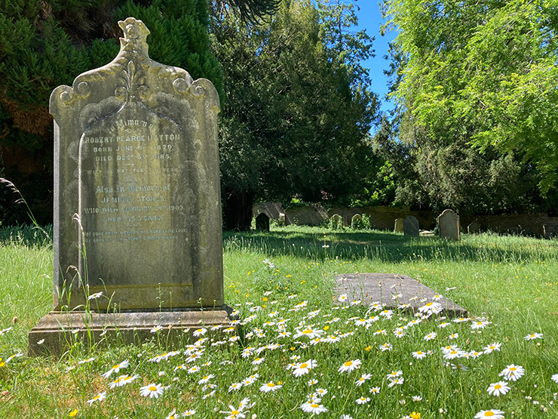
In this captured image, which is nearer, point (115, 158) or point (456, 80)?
point (115, 158)

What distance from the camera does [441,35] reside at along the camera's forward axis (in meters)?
12.6

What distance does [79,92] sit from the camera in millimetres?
3764

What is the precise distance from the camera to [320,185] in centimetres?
1705

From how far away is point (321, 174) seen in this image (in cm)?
1636

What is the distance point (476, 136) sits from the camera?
11.4m

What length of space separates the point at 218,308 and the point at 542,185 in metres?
11.5

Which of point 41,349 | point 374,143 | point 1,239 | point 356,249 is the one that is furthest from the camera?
point 374,143

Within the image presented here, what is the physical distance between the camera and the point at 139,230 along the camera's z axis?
371 centimetres

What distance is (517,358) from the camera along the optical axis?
2.58m

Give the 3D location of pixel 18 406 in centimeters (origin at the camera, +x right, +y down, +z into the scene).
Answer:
(-149, 112, 236)

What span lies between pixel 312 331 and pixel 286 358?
29.7 inches

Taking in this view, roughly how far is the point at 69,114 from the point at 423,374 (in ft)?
11.7

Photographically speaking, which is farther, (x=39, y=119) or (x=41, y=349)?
(x=39, y=119)

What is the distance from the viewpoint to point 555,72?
8906 millimetres

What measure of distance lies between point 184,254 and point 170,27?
27.4 ft

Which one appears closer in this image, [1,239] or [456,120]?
[1,239]

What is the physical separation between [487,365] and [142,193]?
9.77 feet

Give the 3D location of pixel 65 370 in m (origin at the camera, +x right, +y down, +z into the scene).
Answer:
(-1.47, 1.10, 2.84)

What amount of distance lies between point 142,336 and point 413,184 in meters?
22.4

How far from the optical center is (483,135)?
1111 cm

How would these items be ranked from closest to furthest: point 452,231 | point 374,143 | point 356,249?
point 356,249 → point 452,231 → point 374,143

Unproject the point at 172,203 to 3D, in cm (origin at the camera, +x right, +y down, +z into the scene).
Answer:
(-96, -5, 373)
